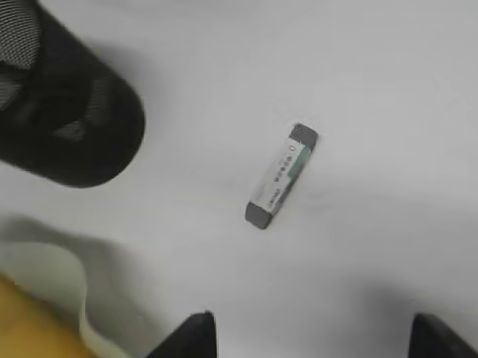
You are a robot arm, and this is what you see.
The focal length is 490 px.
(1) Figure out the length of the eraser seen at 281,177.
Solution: about 66 millimeters
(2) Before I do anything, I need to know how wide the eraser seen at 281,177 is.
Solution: about 17 millimeters
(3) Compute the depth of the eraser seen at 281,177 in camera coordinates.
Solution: about 284 millimeters
